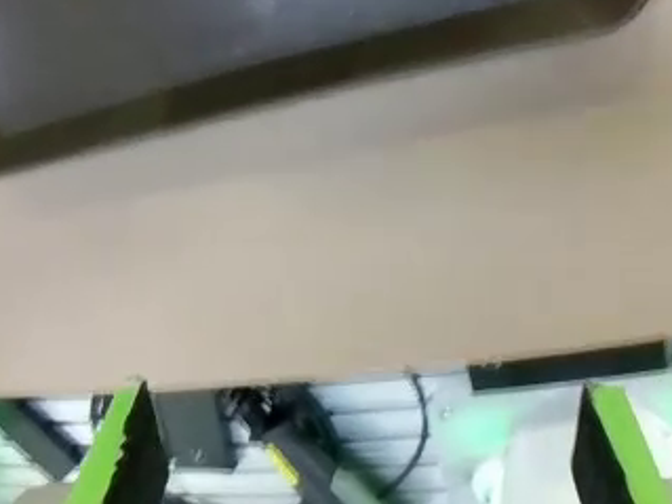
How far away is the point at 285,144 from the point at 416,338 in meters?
0.126

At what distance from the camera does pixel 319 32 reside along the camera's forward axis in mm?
350

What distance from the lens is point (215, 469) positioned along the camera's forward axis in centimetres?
68.1

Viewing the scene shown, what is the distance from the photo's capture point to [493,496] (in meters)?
0.565

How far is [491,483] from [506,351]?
23.0cm

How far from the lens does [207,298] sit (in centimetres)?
43.8

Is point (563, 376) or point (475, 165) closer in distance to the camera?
point (475, 165)

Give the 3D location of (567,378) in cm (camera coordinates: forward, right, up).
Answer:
(55.2, 17.2, -9.6)

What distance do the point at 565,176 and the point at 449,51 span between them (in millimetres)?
86

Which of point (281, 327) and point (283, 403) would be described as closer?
point (281, 327)

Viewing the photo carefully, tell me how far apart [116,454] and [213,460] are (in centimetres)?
58.5

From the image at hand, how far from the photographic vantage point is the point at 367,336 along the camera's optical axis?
0.421 m

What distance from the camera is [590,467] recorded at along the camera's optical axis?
12.7cm

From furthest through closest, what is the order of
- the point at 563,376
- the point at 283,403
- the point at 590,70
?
the point at 283,403 > the point at 563,376 > the point at 590,70

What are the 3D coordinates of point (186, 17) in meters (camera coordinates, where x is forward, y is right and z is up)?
(0.364, -0.075, 0.115)

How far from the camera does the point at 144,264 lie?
1.443ft

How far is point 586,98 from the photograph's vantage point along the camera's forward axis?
1.099 ft

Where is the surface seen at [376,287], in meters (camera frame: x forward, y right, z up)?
(0.406, 0.021, -0.019)

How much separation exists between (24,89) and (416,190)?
0.747 ft

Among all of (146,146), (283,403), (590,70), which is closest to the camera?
(590,70)

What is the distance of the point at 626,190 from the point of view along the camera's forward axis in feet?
1.144

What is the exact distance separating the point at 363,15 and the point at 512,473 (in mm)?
367
